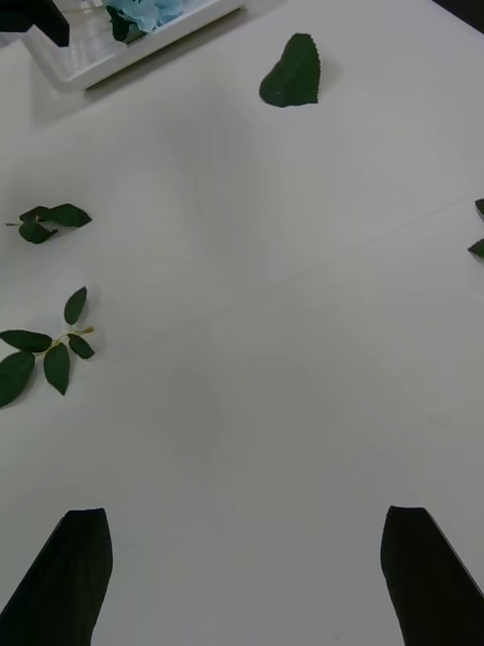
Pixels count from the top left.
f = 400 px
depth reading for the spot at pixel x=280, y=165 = 46 cm.
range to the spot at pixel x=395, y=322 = 34 cm.
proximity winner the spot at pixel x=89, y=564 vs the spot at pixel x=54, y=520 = The spot at pixel x=89, y=564.
